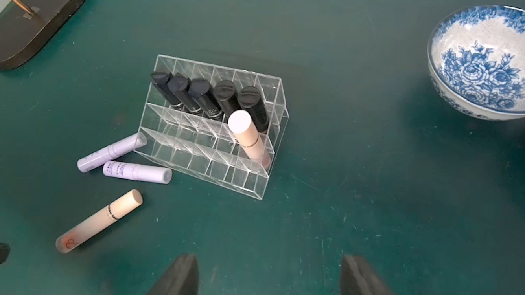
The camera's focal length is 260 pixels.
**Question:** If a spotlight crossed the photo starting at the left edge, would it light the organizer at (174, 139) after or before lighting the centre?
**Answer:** before

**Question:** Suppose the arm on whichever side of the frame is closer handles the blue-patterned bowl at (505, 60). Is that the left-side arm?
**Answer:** no

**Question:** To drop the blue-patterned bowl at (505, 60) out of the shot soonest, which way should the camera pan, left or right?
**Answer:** left

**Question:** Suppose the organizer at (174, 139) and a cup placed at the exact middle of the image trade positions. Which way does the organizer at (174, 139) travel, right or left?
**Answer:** right

